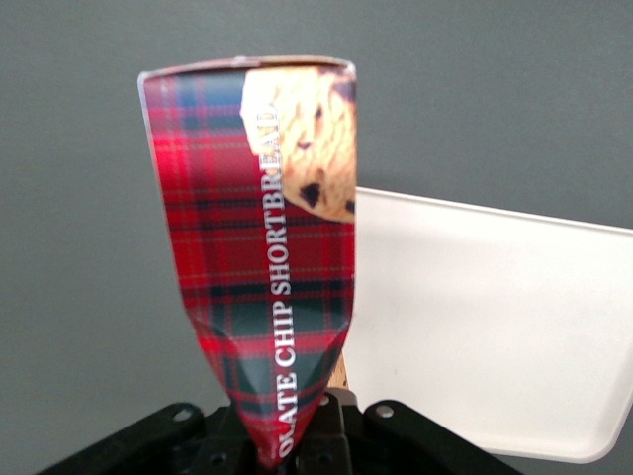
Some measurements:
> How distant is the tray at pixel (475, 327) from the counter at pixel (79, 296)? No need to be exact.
16 inches
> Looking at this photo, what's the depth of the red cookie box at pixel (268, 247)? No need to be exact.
3 inches
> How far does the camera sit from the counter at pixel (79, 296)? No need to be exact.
15 inches
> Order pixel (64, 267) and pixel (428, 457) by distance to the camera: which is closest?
Pixel (428, 457)
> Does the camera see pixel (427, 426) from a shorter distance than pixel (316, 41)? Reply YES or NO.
YES
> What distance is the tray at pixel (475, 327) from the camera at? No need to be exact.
16 inches
